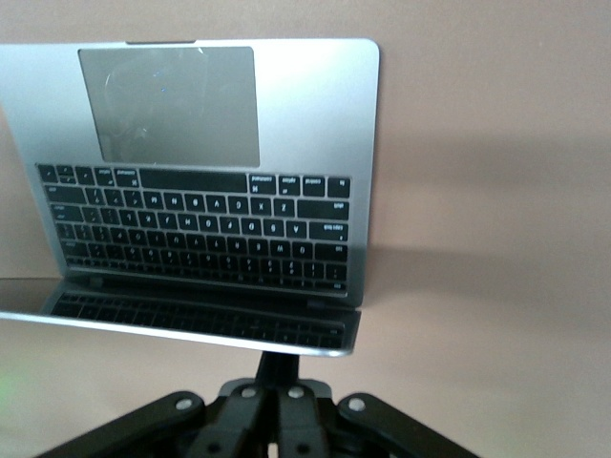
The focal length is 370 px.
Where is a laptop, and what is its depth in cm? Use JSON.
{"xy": [198, 171], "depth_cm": 29.6}
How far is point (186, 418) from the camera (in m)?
0.104
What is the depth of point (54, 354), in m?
0.437
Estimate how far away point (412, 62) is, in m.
0.244
